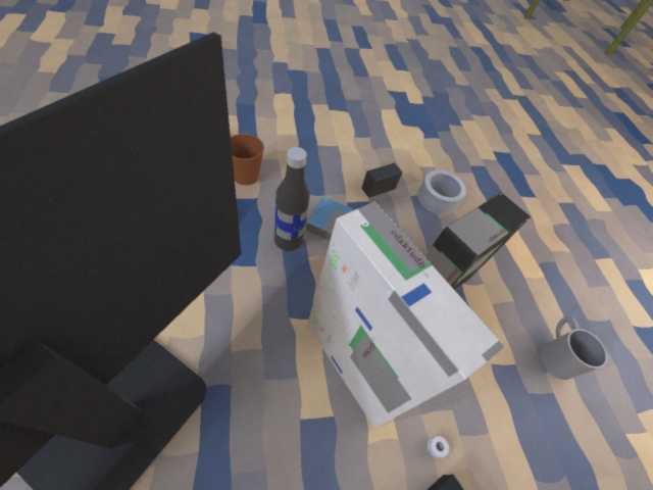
> From where the camera is, is the box seen at 381,180 the more distant one compared to the bottle seen at 292,202?
yes
> Point 89,486 or point 330,359, farther from camera? Tell me briefly.
point 330,359
> Please report the distance between the lens and the gear seen at 442,446. Tell me briefly.
55.0 centimetres, roughly.
> What's the depth to point 588,109? Tell me briefly.
Somewhere near 123.0 centimetres.
> Which is farther from the spot the photo was taken from, point 243,178 or point 142,231? Answer in a sentence.
The farther one is point 243,178.
> Point 163,407 closer than point 302,85?
yes
> Can you measure the box seen at 381,180 to point 142,231? Answer in a sentence.
That's roughly 56.6 centimetres.
> Report the point-to-point distance between the bottle seen at 292,202 and the gear seen at 442,446. Tell me briefly.
Approximately 45.7 centimetres.
